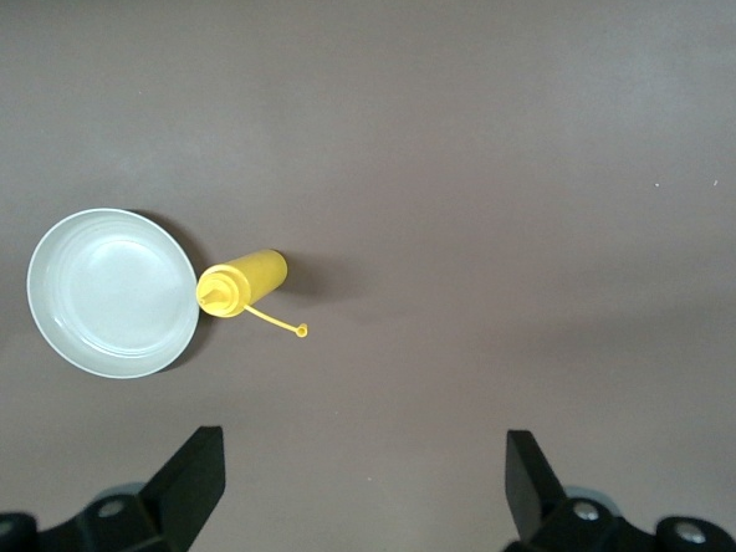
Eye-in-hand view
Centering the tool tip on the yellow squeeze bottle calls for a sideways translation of 13.5 centimeters left.
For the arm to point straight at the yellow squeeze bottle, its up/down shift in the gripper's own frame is 1.1 centimeters up.
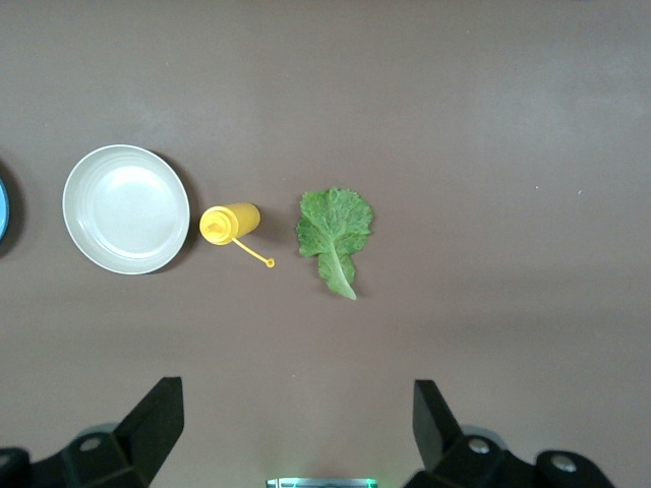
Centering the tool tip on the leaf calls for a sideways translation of 2.2 centimeters right.
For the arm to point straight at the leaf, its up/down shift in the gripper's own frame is 3.4 centimeters up.
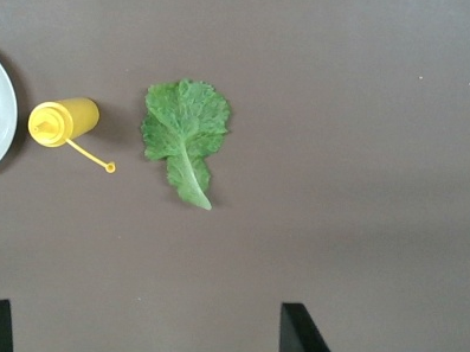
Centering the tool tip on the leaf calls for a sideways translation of 1.9 centimeters right.
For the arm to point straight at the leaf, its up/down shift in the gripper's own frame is 3.1 centimeters up.
